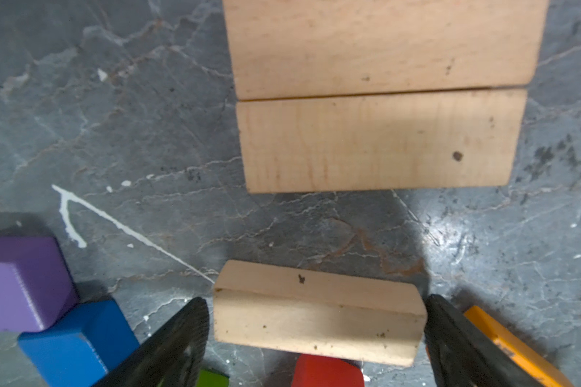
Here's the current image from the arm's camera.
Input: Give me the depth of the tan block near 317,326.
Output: 87 millimetres
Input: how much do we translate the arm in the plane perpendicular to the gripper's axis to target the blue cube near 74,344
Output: 92 millimetres left; 9 millimetres down
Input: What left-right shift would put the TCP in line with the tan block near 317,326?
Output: 1 millimetre right
